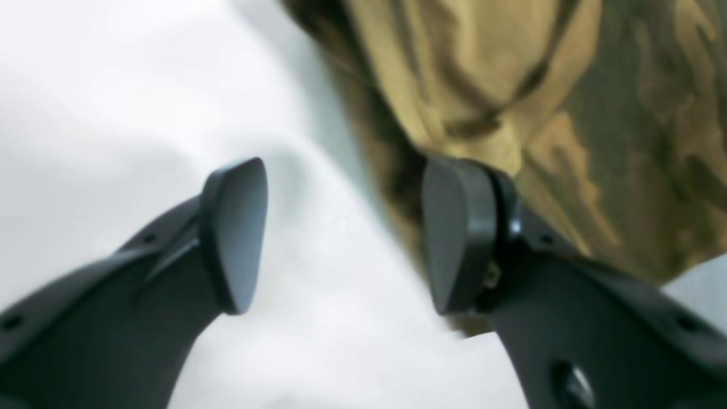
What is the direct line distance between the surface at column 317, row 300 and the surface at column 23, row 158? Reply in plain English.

The distance is about 154 mm.

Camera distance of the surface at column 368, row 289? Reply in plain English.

Roughly 187 mm from the viewpoint.

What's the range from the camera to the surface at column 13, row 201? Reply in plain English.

Its depth is about 165 mm.

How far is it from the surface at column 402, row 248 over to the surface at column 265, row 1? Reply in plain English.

About 135 mm apart.

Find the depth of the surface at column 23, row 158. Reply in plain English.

It's about 166 mm away.

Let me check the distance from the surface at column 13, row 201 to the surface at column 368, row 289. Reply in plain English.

That's roughly 174 mm.

